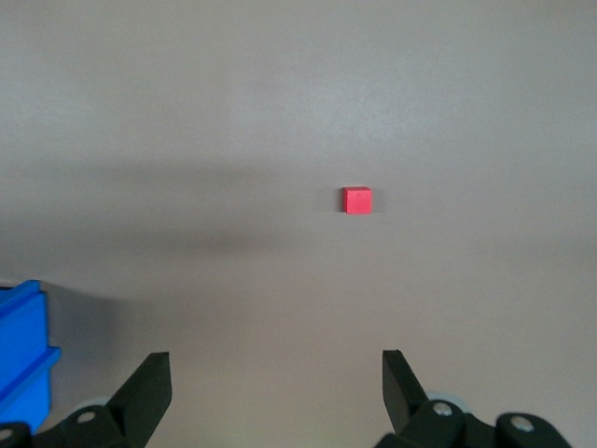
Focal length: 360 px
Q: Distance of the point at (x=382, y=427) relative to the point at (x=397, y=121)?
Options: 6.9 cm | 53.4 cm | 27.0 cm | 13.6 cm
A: 53.4 cm
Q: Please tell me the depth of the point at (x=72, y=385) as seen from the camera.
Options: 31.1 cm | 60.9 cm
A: 60.9 cm
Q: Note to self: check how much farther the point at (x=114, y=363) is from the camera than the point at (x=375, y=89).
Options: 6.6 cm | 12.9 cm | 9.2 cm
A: 9.2 cm
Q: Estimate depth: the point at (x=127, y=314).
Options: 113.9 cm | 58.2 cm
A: 58.2 cm
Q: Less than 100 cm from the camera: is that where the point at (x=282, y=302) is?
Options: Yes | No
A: Yes
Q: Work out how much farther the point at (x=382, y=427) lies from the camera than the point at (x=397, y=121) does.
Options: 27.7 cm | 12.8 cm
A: 12.8 cm
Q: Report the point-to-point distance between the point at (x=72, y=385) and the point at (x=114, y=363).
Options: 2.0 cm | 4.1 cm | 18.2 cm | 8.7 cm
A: 8.7 cm
